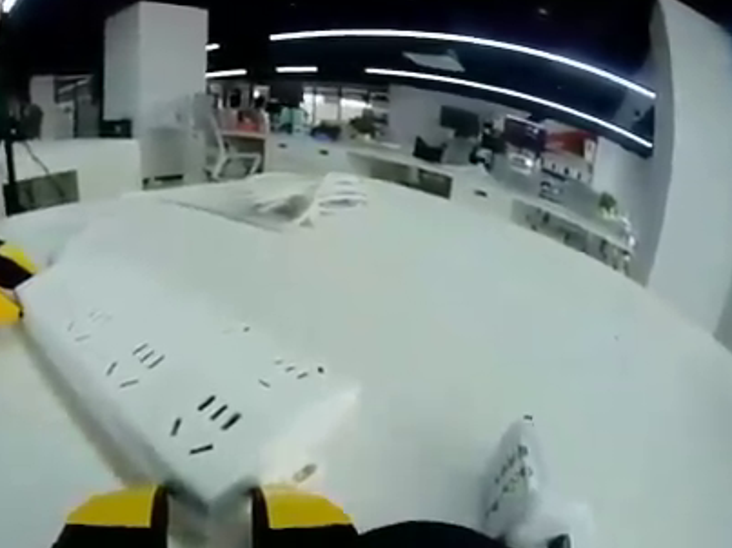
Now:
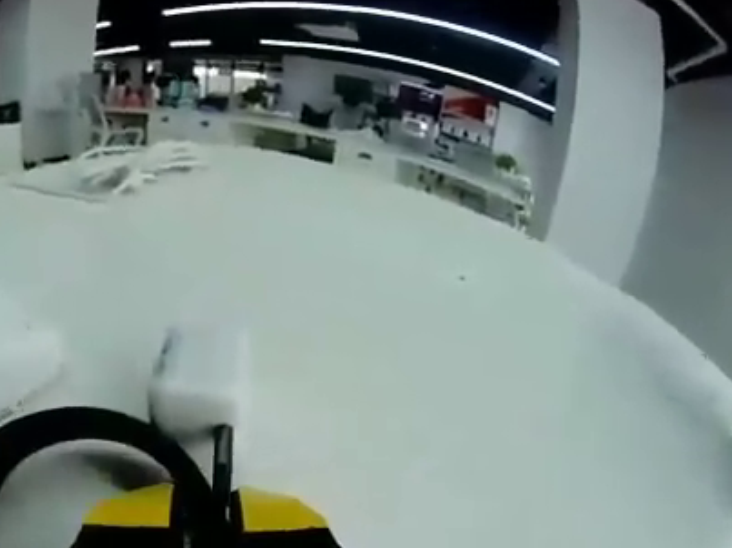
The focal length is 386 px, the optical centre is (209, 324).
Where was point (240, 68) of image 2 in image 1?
[346, 96]
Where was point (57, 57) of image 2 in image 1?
[168, 77]
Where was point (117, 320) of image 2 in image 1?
[376, 370]
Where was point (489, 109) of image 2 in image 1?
[588, 144]
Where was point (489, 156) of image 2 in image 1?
[591, 196]
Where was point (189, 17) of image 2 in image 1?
[296, 43]
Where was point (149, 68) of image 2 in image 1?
[256, 93]
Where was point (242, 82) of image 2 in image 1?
[349, 111]
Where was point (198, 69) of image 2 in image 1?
[306, 96]
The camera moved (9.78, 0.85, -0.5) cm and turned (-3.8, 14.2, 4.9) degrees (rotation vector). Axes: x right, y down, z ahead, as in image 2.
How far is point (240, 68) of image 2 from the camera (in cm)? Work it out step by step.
In image 1: (346, 96)
Lens distortion: too large to triangulate
Estimated depth ≈ 401.4 cm
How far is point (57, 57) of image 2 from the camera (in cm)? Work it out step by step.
In image 1: (168, 77)
Lens distortion: too large to triangulate
Estimated depth ≈ 297.1 cm
